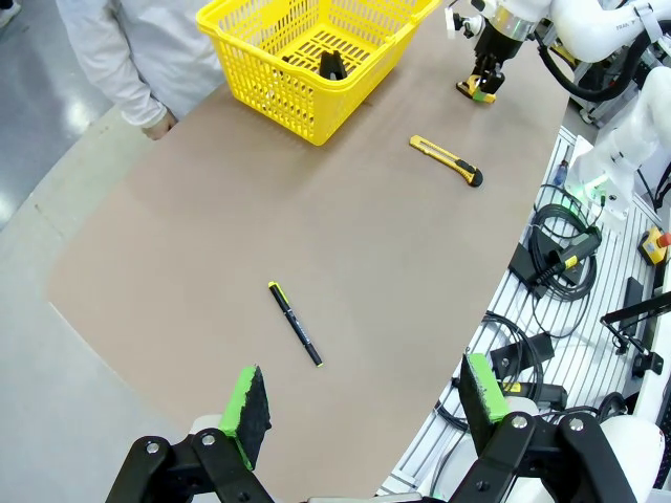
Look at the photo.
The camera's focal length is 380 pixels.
**What's the z-distance of the point at 394,233 from the camera?
A. 6.2 centimeters
B. 58.1 centimeters
C. 13.0 centimeters
D. 27.5 centimeters**
B

**What's the z-distance of the point at 277,275 from the camera?
A. 53.5 centimeters
B. 34.5 centimeters**
A

**What's the z-distance of the point at 178,200 from the camera?
A. 54.4 centimeters
B. 29.1 centimeters**
A

**What's the z-distance of the point at 79,482 from the camera?
A. 230.7 centimeters
B. 111.4 centimeters**
B

**What's the z-distance of the point at 307,103 from the camera?
A. 23.4 centimeters
B. 48.6 centimeters
C. 11.3 centimeters**
B

**What's the z-distance of the point at 151,423 from the camera?
A. 353.4 centimeters
B. 176.7 centimeters
C. 124.9 centimeters
D. 249.9 centimeters**
C

